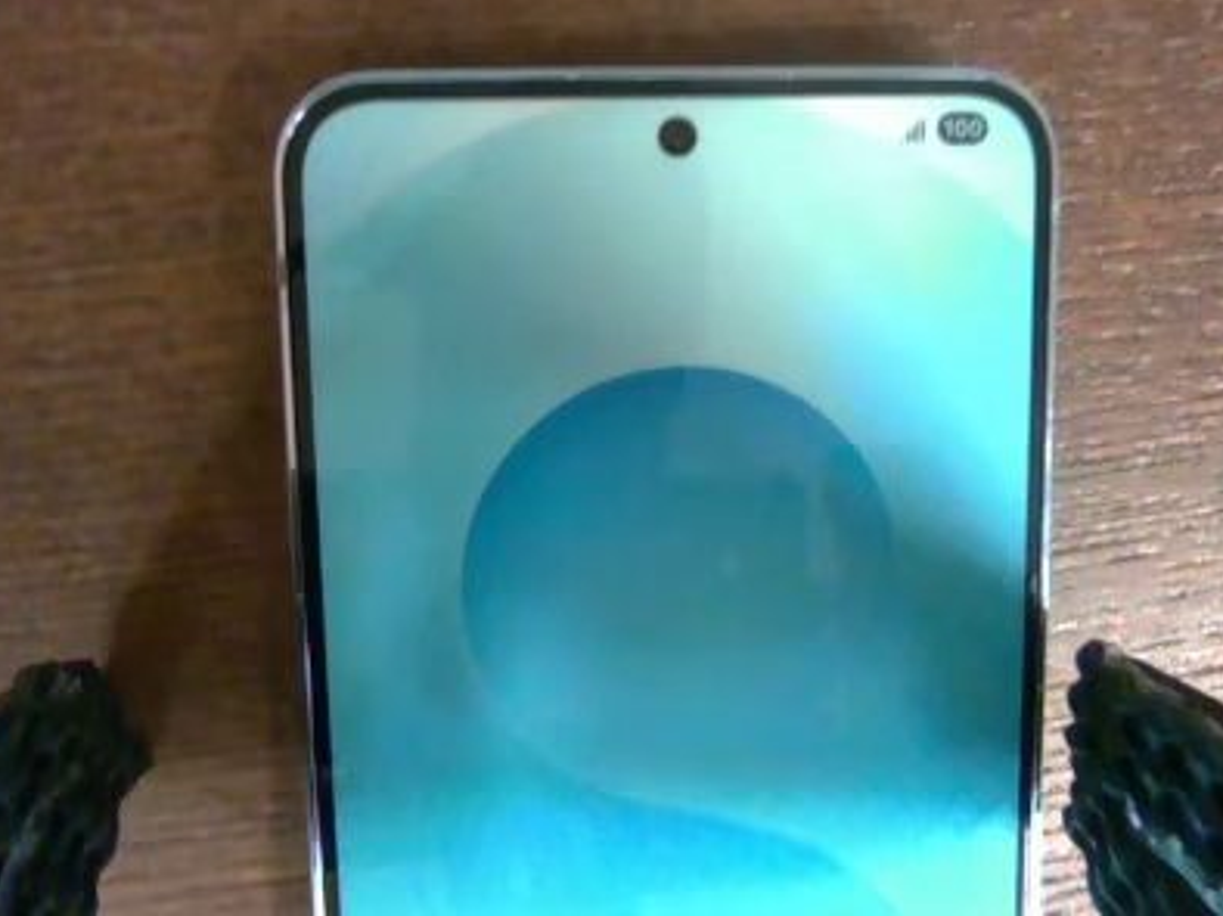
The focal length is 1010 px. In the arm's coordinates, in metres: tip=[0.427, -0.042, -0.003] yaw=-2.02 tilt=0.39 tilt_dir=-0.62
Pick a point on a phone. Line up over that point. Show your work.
Phone: pixel (668, 513)
Spot straight below the gripper: (597, 715)
Error right in the image ≈ 0.006 m
Error up in the image ≈ 0.020 m
Image right, in the arm's axes = (cos(yaw), sin(yaw)) = (cos(-2.02), sin(-2.02)) = (-0.434, -0.901)
Image up, in the arm's axes = (-sin(yaw), cos(yaw)) = (0.901, -0.434)
Move = error right × image right + error up × image up = 0.006 × (-0.434, -0.901) + 0.020 × (0.901, -0.434) = (0.015, -0.014) m
Target = tip + move = (0.427, -0.042) + (0.015, -0.014) = (0.442, -0.056) m
Distance to move = √(0.015² + (-0.014)²) = 0.021 m
Lined up before moving (within 0.02 m)? 0.021 ≥ 0.02, so no
